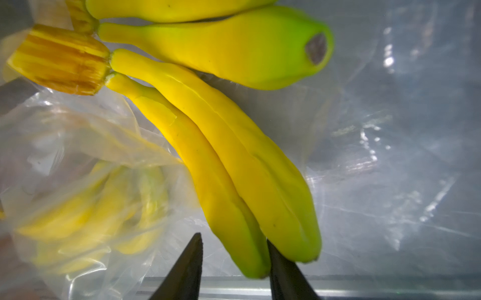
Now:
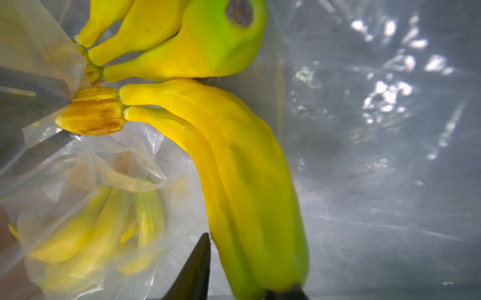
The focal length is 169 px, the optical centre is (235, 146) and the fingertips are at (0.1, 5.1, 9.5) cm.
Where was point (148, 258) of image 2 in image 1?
[148, 239]
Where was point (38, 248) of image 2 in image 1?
[31, 223]
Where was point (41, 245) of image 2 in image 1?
[36, 220]
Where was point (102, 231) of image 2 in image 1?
[106, 211]
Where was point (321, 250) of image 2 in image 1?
[331, 239]
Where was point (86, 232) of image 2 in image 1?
[87, 211]
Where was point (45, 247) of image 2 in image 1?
[40, 224]
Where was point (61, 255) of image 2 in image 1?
[58, 233]
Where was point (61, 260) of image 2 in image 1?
[57, 237]
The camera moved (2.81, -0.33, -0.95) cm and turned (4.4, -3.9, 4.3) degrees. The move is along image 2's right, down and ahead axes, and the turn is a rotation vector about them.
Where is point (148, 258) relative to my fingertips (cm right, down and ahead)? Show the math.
Match in image 1: (148, 239)
Lens distortion: small
Without the rotation = (148, 239) rotated by (-4.4, 3.9, -4.3) degrees = (166, 259)
Disparity in x = 166 − 148 = 18 px
Pixels from centre = 166 − 235 = -69 px
Depth = (focal length × move right − pixels from centre × move ahead) / disparity = (169 × 2.81 − (-69) × (-0.95)) / 18 = (474.89 − 65.55) / 18 = 409.34 / 18 = 22.7 cm
Right of the camera ≈ -11.7 cm
Down from the camera ≈ 14.0 cm
From the fingertips = (right, down, depth) − fingertips = (-11.7, 14.0, 22.7) − (0.1, 5.1, 9.5) = (-11.8, 8.9, 13.2) cm
Between the fingers? no
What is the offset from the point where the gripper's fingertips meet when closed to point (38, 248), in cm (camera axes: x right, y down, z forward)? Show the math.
Match in image 1: (31, 223)
Lens distortion: small
Without the rotation = (31, 223) rotated by (-4.4, 3.9, -4.3) degrees = (56, 247)
Disparity in x = 56 − 38 = 18 px
Pixels from centre = 56 − 235 = -179 px
Depth = (focal length × move right − pixels from centre × move ahead) / disparity = (169 × 2.81 − (-179) × (-0.95)) / 18 = (474.89 − 170.05) / 18 = 304.84 / 18 = 16.9 cm
Right of the camera ≈ -19.8 cm
Down from the camera ≈ 9.5 cm
From the fingertips = (right, down, depth) − fingertips = (-19.8, 9.5, 16.9) − (0.1, 5.1, 9.5) = (-19.9, 4.4, 7.4) cm
Between the fingers? no
